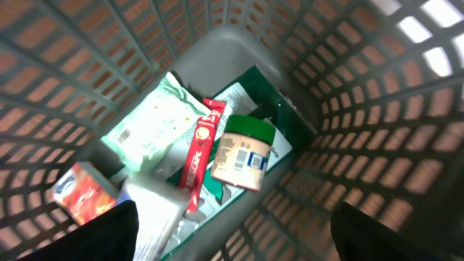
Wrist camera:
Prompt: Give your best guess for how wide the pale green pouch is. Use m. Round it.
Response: 0.07 m

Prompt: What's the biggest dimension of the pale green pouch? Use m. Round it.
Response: 0.13 m

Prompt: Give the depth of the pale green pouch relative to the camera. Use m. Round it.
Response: 0.32 m

